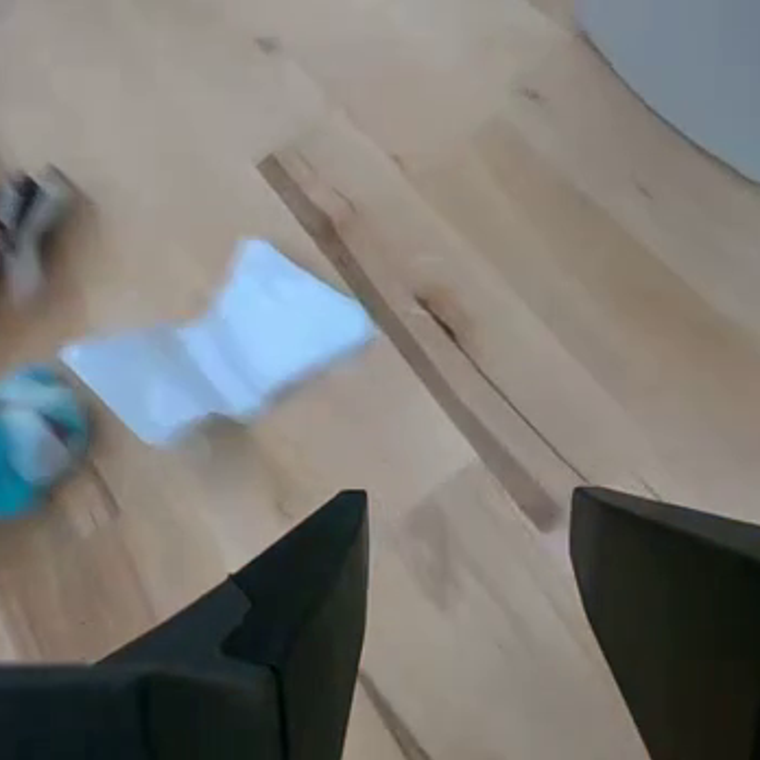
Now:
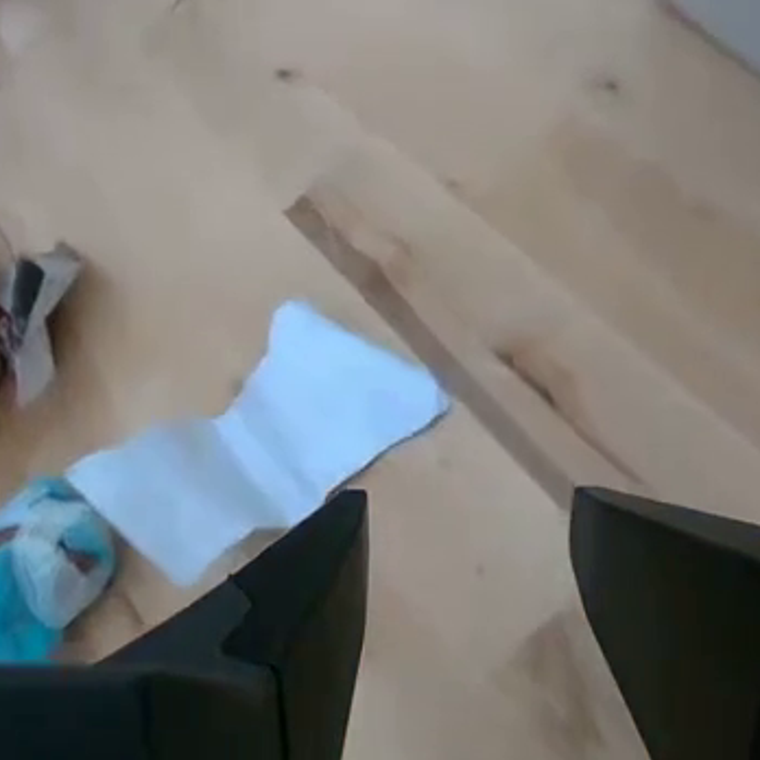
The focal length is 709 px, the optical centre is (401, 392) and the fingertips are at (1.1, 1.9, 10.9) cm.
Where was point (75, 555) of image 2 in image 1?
[56, 428]
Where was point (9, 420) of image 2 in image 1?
out of view
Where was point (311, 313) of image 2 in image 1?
[269, 250]
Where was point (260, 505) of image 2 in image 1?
[214, 397]
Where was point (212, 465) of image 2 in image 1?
[176, 364]
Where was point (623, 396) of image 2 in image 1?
[510, 341]
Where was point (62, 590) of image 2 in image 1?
[43, 455]
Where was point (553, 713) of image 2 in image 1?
[425, 560]
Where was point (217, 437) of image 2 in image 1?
[181, 342]
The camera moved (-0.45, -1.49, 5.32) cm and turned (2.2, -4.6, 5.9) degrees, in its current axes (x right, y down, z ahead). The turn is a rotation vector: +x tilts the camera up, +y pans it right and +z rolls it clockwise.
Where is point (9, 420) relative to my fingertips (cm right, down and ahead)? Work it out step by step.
Same point in image 1: out of view, so can't triangulate
Estimated depth ~ 27.2 cm
Right of the camera ~ -15.2 cm
Down from the camera ~ 1.1 cm
Offset = (right, down, depth) - fingertips = (-15.2, 1.1, 27.2) - (1.1, 1.9, 10.9) = (-16.3, -0.8, 16.3) cm
Between the fingers? no
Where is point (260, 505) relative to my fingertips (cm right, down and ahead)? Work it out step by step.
Same point in image 1: (214, 397)
Lens distortion: small
Corrected for the turn = (214, 397) rotated by (-2.2, 4.6, -5.9) degrees = (276, 440)
Parallax in y = 440 - 505 = -65 px
Pixels from centre = 440 - 392 = 48 px
Depth = (focal length * move down - pixels from centre * move ahead) / parallax = (709 * (-1.49) - 48 * 5.32) / (-65) = (-1056.41 - 255.36) / (-65) = -1311.77 / (-65) = 20.2 cm
Right of the camera = (x - centre x) * depth / focal length = (260 - 401) * 20.2 / 709 = -4.0 cm
Down from the camera = (y - centre y) * depth / focal length = (505 - 392) * 20.2 / 709 = 3.2 cm
Offset = (right, down, depth) - fingertips = (-4.0, 3.2, 20.2) - (1.1, 1.9, 10.9) = (-5.1, 1.3, 9.3) cm
Between the fingers? no
